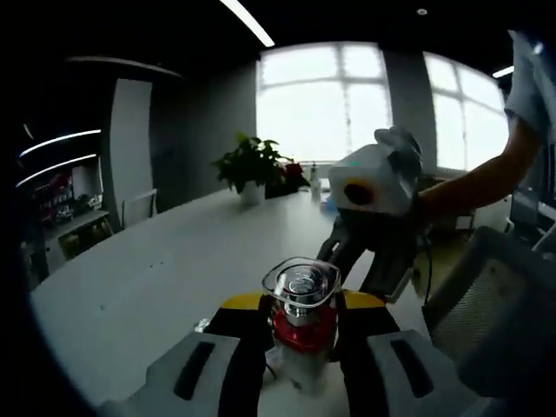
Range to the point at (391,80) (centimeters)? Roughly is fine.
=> about 168cm
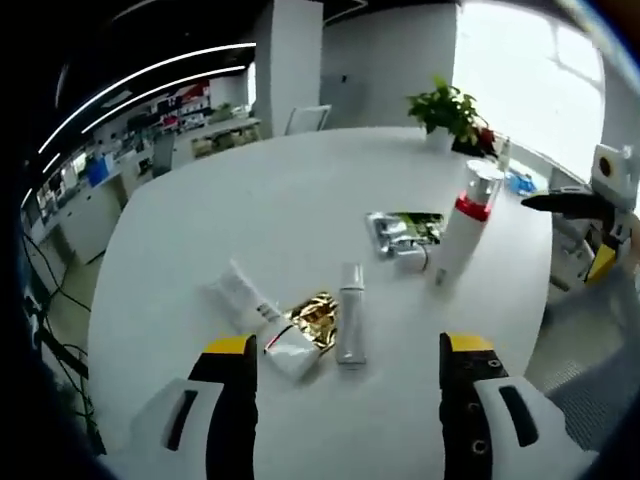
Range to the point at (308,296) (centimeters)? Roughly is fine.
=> about 25cm
